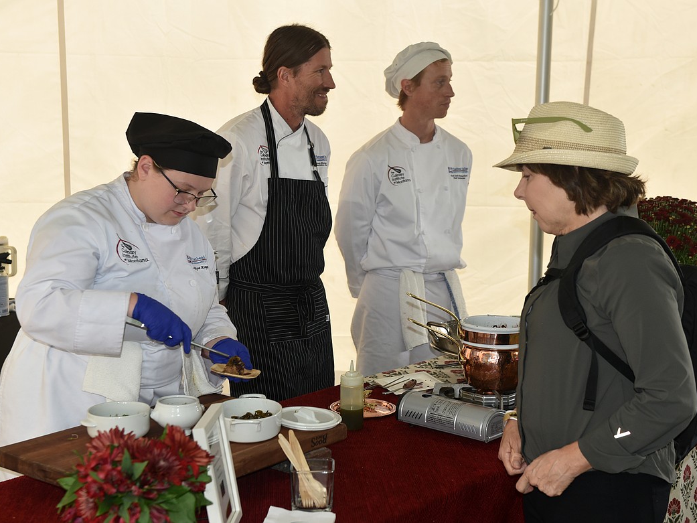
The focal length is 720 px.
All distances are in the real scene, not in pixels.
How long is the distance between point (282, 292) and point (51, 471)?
1.47 m

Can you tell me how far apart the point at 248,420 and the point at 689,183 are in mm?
3308

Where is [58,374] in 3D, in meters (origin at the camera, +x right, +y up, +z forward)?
(-0.76, -0.30, 1.90)

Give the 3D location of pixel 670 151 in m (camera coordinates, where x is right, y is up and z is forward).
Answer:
(1.80, 0.61, 4.02)

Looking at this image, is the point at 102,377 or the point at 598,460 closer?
the point at 598,460

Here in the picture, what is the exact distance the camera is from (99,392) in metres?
1.86

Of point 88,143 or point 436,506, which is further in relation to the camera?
point 88,143

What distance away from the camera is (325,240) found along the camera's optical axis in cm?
303

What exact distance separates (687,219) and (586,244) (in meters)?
1.68

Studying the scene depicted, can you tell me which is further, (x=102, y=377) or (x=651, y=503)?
(x=102, y=377)

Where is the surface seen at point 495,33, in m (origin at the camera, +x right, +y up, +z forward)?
(0.81, 1.26, 3.99)

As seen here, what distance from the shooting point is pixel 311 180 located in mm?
2965

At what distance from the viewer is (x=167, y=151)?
74.2 inches

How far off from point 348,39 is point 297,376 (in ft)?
6.46

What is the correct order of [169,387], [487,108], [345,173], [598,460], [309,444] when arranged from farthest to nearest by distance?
[487,108]
[345,173]
[169,387]
[309,444]
[598,460]

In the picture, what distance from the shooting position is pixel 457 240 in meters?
3.46

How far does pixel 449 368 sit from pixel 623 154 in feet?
3.96

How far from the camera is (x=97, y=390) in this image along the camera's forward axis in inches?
73.2

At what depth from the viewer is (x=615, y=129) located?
1.61 m

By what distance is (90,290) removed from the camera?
181 cm

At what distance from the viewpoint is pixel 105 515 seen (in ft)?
3.44

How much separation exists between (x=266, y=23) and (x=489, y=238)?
1.72 meters

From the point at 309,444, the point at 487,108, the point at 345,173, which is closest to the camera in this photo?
the point at 309,444
